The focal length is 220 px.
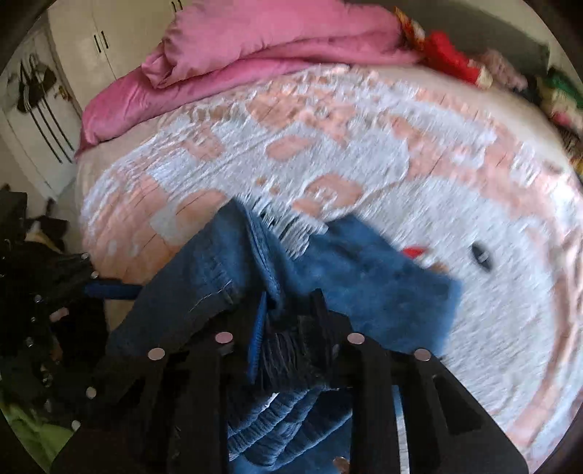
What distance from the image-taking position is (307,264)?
137 millimetres

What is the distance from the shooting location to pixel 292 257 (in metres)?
0.14

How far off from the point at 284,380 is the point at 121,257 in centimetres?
23.9

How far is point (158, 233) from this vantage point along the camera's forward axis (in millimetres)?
212

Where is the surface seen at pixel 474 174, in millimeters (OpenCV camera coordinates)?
(235, -83, 201)

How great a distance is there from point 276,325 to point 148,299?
10.0cm

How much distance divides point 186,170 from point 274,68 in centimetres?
45.5

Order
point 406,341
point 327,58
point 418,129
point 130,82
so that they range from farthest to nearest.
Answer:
point 327,58 → point 130,82 → point 418,129 → point 406,341

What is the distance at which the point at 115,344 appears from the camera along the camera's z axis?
121 mm

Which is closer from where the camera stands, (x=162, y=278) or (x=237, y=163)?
(x=162, y=278)

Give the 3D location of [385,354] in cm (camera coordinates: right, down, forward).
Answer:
(3.3, 4.0, 6.5)

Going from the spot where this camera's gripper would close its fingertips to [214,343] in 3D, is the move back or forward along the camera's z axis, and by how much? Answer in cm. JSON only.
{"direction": "back", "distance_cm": 6.0}

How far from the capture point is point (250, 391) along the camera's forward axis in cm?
8.0

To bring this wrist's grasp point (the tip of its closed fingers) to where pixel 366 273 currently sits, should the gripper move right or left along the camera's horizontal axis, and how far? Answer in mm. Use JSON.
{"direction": "right", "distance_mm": 46}

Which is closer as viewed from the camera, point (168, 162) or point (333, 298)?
point (333, 298)

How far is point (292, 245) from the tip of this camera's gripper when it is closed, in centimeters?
3.5

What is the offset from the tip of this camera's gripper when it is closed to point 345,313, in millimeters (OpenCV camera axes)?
(32, 7, -5)

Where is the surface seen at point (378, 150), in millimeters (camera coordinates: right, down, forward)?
(105, -105, 235)

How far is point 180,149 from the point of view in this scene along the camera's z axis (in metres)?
0.31

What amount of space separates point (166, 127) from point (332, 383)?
51.3 cm

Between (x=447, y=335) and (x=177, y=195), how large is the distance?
29.2 cm

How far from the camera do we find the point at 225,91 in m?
0.49

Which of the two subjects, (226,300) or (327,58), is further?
(327,58)

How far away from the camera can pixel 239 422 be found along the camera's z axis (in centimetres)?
7.6

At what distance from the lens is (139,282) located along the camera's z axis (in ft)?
0.62

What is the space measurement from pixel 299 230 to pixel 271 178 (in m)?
0.11

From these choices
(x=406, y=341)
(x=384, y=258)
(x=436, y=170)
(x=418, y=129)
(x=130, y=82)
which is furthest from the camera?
(x=130, y=82)
